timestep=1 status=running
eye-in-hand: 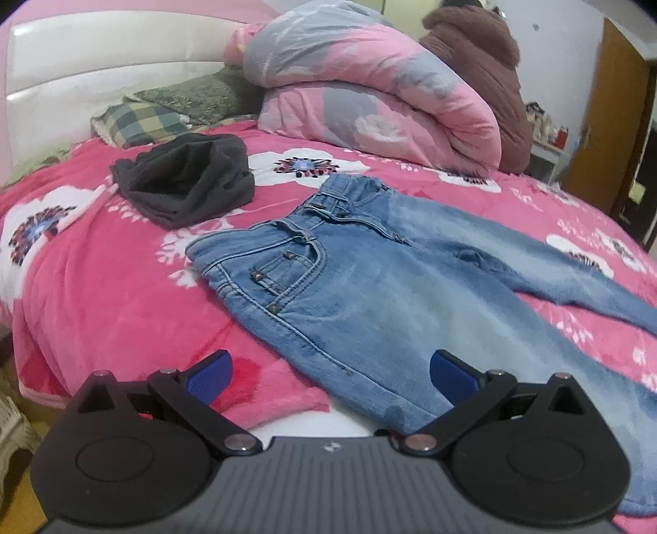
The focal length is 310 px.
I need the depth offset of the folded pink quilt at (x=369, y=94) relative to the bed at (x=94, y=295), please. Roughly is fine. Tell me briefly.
About 46 centimetres further away.
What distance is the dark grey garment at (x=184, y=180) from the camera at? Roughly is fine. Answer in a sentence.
It's 33 centimetres away.
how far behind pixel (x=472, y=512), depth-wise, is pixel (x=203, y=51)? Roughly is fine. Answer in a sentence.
The gap is 77 centimetres.
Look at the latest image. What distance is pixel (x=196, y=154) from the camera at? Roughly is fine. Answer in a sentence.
Its depth is about 30 centimetres.
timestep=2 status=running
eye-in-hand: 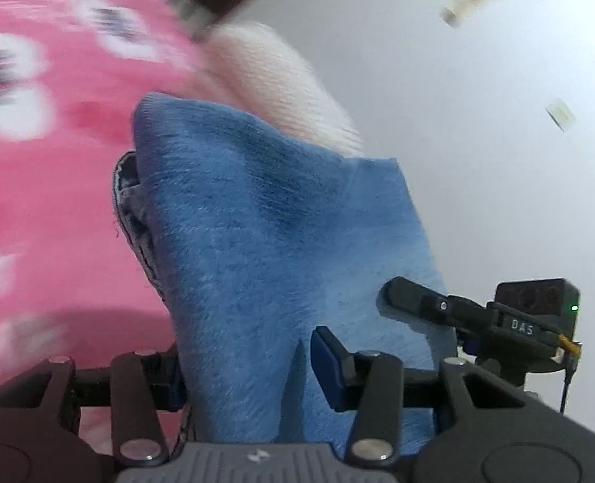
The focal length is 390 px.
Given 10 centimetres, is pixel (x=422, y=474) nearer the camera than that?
yes
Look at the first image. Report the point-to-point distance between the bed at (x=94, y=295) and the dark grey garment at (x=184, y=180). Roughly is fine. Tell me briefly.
Estimated: 18 centimetres.
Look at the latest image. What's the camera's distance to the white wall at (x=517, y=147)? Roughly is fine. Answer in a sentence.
The white wall at (x=517, y=147) sits about 126 centimetres away.
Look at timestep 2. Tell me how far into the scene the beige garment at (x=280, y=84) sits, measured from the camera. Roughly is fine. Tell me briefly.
Around 51 centimetres.
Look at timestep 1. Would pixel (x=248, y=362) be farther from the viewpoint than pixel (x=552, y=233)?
no
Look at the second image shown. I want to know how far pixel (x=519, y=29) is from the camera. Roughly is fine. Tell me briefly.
125 centimetres from the camera.
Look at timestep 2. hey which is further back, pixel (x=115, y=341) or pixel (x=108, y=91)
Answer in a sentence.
Pixel (x=108, y=91) is further away.
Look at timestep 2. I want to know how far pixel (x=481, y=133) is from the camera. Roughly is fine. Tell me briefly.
132 centimetres.
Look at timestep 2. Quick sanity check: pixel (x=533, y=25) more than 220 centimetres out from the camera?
no
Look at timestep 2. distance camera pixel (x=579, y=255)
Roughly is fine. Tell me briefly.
Somewhere near 116 centimetres.
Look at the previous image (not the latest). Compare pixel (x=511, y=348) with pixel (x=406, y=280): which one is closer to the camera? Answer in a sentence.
Pixel (x=511, y=348) is in front.
